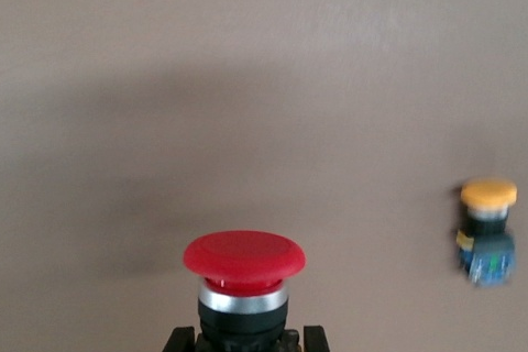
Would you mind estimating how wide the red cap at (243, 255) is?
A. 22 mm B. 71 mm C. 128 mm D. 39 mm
D
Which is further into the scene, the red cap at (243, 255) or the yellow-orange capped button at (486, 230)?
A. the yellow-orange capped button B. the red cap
A
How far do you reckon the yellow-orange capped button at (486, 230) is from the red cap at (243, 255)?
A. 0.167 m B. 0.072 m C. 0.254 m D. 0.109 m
C
